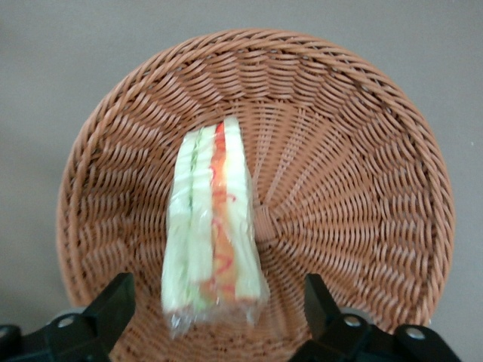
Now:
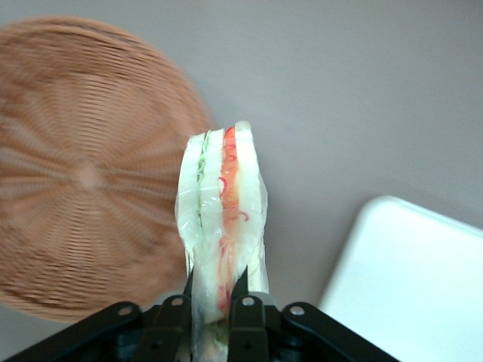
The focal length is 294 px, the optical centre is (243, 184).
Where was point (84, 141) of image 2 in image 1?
[252, 180]
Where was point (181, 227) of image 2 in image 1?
moved
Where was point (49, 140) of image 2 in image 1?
hidden
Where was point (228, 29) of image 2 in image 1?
[446, 79]
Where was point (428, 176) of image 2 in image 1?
out of view
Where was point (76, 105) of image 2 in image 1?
[253, 135]
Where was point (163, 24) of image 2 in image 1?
[372, 58]
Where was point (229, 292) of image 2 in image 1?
moved
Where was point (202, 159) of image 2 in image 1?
moved
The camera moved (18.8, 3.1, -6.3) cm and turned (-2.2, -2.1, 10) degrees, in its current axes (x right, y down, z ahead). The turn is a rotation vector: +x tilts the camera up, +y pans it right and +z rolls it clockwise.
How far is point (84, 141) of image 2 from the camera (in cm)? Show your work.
Same point in image 1: (252, 180)
Lens distortion: small
With the camera's turn undone = (252, 180) rotated by (2.2, 2.1, -10) degrees = (261, 166)
Disparity in x = 261 - 84 = 177 px
Pixels from centre = 261 - 243 = 18 px
Depth = (focal length · move right - pixels from centre · move ahead) / disparity = (294 · 18.8 - 18 · (-6.3)) / 177 = (5527.2 - (-113.4)) / 177 = 5640.6 / 177 = 31.9 cm
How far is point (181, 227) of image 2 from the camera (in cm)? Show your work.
Same point in image 1: it moved, so can't triangulate
Depth by eye ≈ 14.3 cm
